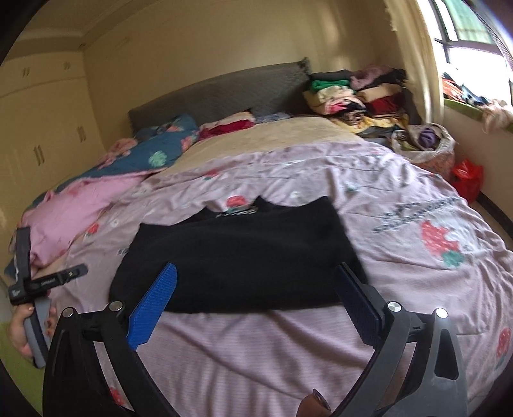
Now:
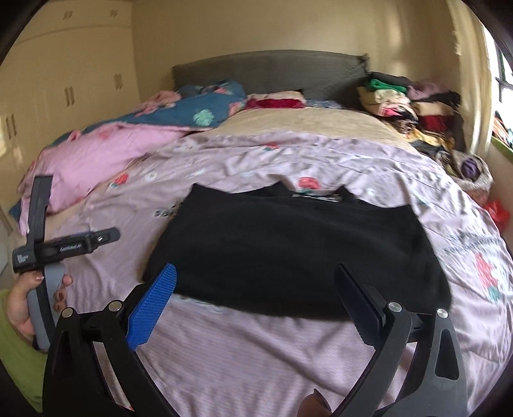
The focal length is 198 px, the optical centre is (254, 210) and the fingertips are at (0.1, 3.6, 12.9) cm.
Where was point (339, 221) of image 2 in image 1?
[251, 229]
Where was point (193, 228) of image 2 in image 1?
[139, 258]
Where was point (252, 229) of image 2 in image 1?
[178, 250]
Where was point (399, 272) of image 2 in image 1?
[301, 264]
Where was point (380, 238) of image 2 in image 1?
[288, 237]
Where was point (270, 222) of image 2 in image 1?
[191, 242]
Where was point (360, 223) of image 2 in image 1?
[271, 227]
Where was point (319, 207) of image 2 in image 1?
[236, 221]
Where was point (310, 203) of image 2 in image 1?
[229, 220]
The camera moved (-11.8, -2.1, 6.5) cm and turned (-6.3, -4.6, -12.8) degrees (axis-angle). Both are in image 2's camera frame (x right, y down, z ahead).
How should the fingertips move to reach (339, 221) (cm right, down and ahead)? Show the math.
In image 1: (251, 229)
Lens distortion: too large to triangulate
Estimated depth ≈ 29.8 cm
Right of the camera ≈ 13.7 cm
Down from the camera ≈ 1.8 cm
Offset = (right, down, depth) − fingertips = (13.7, 1.8, 29.8) − (0.1, 3.6, 12.9) = (13.6, -1.8, 16.9) cm
Between the fingers? no
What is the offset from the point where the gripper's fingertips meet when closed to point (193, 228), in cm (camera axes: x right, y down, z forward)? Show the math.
In image 1: (139, 258)
Lens distortion: too large to triangulate
Estimated depth ≈ 29.1 cm
Right of the camera ≈ -9.4 cm
Down from the camera ≈ 2.8 cm
Offset = (right, down, depth) − fingertips = (-9.4, 2.8, 29.1) − (0.1, 3.6, 12.9) = (-9.5, -0.8, 16.2) cm
Between the fingers? no
